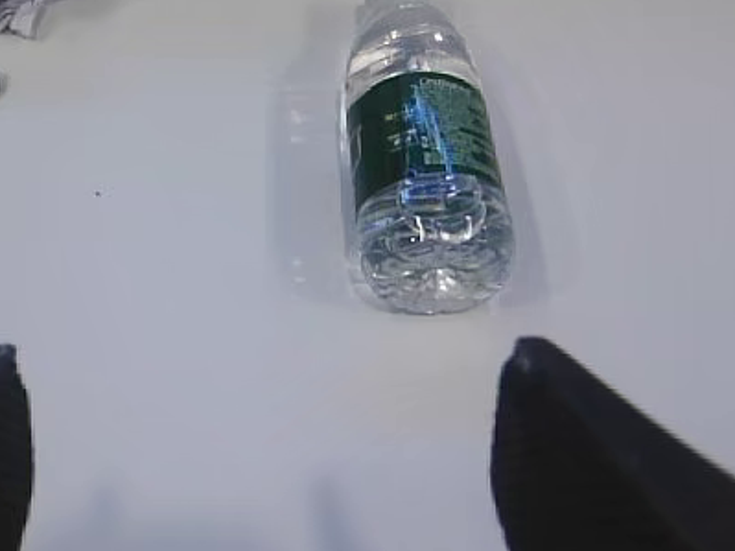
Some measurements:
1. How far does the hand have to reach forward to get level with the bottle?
Around 21.4 centimetres.
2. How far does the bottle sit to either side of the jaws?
Right by 6.5 centimetres.
